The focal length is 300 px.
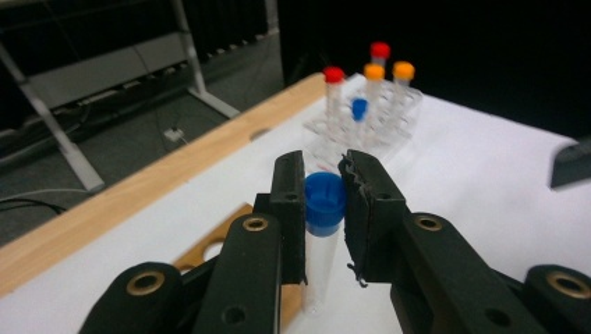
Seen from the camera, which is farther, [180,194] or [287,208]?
[180,194]

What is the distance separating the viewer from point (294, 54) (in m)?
1.496

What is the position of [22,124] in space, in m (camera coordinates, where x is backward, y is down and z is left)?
(-1.690, -0.243, 1.534)

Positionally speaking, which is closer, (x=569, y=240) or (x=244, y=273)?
(x=244, y=273)

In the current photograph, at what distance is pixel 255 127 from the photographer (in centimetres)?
52.6

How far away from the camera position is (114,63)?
1.473m

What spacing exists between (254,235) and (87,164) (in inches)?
63.66

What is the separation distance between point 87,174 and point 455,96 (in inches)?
58.69

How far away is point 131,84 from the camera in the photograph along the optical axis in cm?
195.7

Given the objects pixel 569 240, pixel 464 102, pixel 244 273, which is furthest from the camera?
pixel 464 102

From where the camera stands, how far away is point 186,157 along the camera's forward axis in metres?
0.471

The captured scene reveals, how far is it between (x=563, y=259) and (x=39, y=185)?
1.746 meters

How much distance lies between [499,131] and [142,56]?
5.383 ft

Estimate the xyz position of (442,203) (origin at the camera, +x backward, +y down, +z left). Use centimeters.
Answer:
(-35.1, 4.2, -17.1)

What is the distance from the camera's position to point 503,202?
1.140 ft

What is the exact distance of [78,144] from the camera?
1.568 m

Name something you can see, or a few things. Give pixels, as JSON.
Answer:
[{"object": "blue-capped tube", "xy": [324, 209]}]

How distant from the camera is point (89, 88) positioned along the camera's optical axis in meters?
1.446
